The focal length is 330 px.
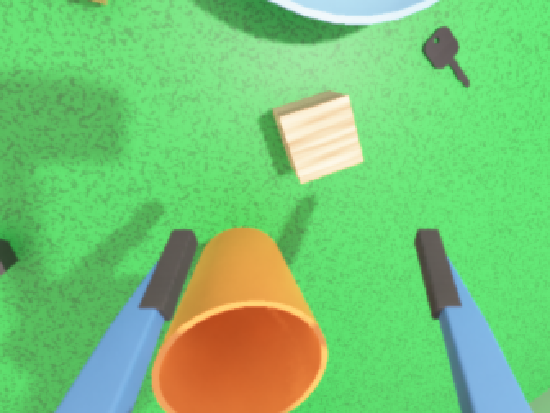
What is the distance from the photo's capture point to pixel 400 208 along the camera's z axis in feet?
0.86

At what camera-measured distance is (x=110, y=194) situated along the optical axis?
23.4cm

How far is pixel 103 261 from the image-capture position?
0.25 meters

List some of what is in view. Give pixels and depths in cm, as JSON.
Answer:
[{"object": "block", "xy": [318, 135], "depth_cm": 18.9}, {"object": "key", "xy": [444, 53], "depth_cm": 21.2}, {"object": "cup", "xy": [239, 344], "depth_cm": 23.0}]

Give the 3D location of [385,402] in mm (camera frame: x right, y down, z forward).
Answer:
(124, 214, 353)

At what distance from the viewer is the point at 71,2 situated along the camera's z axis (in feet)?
0.63

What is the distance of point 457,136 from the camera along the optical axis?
0.24 meters

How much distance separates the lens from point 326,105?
183 millimetres

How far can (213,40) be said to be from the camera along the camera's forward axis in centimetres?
20.3

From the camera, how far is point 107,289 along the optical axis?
26.1 cm

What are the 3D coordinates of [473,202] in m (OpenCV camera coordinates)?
(0.177, -0.004, 0.267)
